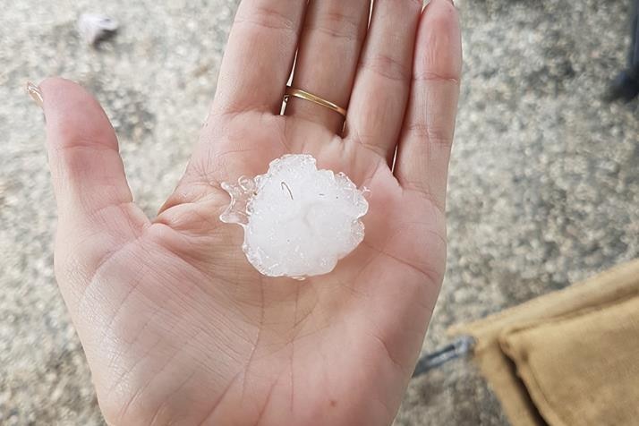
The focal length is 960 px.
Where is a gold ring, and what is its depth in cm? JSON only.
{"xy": [312, 99], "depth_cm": 29.1}
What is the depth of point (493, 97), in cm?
38.8
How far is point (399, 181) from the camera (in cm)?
28.0
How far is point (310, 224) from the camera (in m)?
0.269
